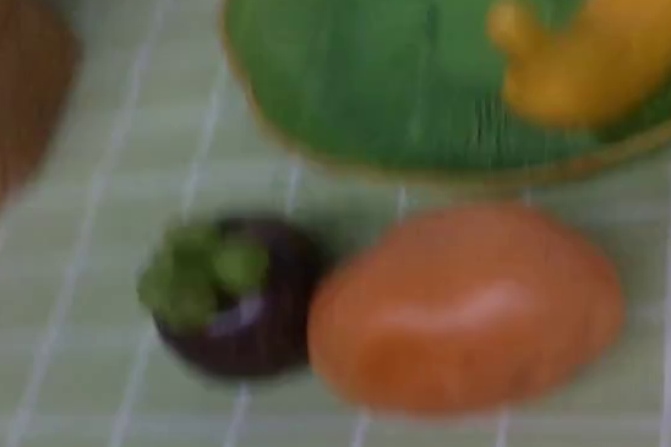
The potato is roughly 0.06 m across.
From one end to the other, the potato is roughly 0.09 m.
The camera sees the mangosteen at a depth of 0.35 m.
